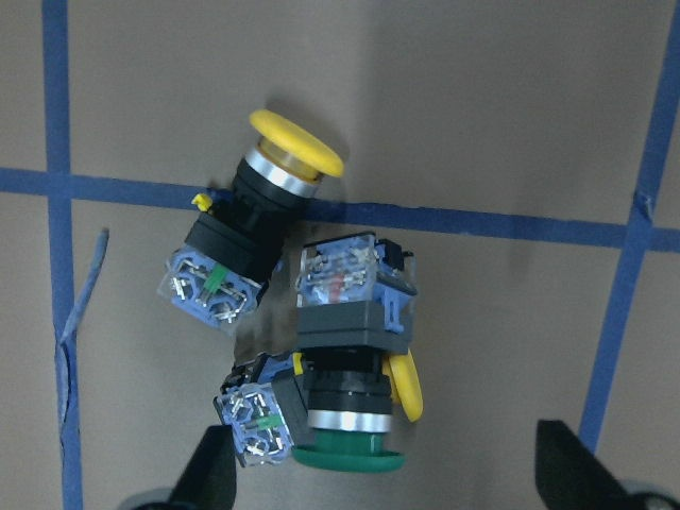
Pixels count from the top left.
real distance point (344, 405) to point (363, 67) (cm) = 13
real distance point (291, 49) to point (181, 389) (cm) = 16
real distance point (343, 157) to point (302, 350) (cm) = 8
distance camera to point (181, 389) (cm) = 23
